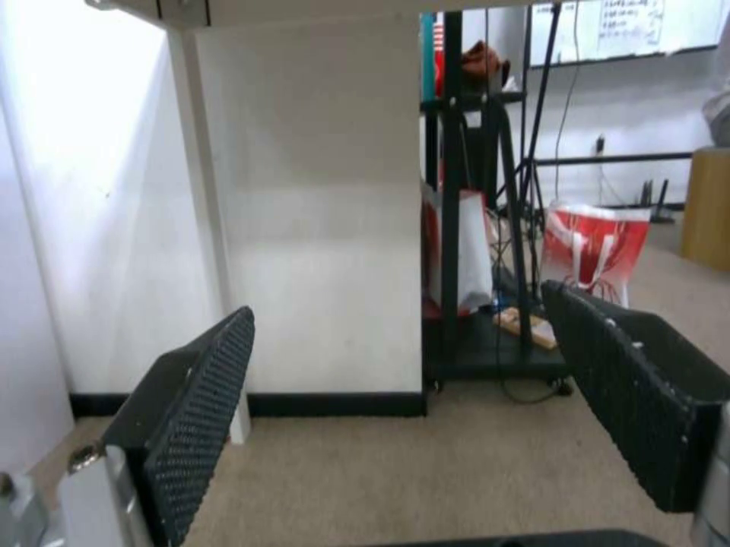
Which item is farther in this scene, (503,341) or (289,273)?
(503,341)

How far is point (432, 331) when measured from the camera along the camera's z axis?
3.628 feet

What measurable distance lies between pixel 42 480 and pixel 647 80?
3459mm

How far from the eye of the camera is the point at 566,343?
0.112 m

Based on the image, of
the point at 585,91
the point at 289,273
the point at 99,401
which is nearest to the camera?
the point at 289,273

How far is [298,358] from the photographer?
91.2cm

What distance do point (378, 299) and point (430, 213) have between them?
316 millimetres

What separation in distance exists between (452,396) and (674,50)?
2.465 m

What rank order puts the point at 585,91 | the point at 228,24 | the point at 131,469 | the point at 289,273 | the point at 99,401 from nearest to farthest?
1. the point at 131,469
2. the point at 228,24
3. the point at 289,273
4. the point at 99,401
5. the point at 585,91

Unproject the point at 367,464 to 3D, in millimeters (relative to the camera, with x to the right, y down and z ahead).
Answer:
(1, 295, 800)

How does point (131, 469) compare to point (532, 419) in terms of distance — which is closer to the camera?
point (131, 469)

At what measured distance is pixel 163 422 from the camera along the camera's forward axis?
7.1cm

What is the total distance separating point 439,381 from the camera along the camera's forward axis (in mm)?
1006

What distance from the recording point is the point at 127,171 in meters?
0.827

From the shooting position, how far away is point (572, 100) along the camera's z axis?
2608mm

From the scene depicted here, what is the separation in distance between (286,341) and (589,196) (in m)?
2.676

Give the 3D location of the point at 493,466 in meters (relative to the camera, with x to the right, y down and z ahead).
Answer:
(0.264, 0.291, 0.779)

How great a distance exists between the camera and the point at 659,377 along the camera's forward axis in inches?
3.03

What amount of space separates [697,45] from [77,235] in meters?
3.196

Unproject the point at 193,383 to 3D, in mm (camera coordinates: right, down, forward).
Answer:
(-38, 17, 80)

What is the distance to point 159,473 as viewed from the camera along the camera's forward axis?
69mm

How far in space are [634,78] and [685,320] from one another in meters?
1.849

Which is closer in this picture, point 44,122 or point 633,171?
point 44,122
